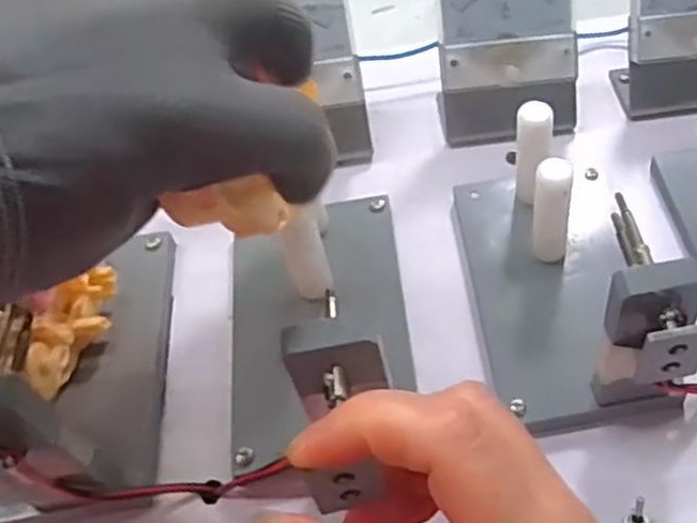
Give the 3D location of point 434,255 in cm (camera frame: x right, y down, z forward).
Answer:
(3.8, -0.3, 33.6)

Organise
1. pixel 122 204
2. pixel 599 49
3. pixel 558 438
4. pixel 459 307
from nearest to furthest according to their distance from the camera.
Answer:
pixel 122 204, pixel 558 438, pixel 459 307, pixel 599 49

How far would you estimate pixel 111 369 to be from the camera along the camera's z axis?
1.036 ft

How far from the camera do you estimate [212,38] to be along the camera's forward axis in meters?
0.191

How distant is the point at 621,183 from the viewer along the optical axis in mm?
341

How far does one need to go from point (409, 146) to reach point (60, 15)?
222 millimetres

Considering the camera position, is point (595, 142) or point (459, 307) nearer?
point (459, 307)

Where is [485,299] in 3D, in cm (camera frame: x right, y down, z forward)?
(5.7, 1.6, 31.1)

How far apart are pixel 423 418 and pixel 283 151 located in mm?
77

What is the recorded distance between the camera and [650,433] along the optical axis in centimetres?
27.3

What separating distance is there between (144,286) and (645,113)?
24.7cm

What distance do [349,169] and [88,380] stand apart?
144 mm

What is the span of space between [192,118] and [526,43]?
0.211m

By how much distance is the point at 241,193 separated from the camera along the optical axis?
0.241 m

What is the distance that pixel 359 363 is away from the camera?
0.747 ft

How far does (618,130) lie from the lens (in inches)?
14.39

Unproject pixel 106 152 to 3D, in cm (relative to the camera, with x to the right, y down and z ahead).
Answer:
(-5.0, -2.3, 17.2)

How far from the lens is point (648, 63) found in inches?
13.70

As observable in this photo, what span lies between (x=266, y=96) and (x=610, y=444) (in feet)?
0.580

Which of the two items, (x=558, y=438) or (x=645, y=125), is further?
(x=645, y=125)

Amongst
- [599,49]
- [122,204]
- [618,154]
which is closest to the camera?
[122,204]

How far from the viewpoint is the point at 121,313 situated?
33.0cm
